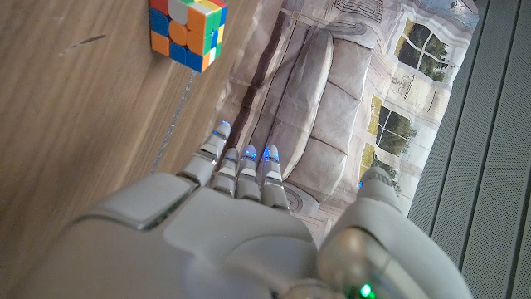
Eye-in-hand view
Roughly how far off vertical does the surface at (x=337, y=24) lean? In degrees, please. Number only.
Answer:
23
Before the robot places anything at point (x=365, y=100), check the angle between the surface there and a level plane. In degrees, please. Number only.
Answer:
71
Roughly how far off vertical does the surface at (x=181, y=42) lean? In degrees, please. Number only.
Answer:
4
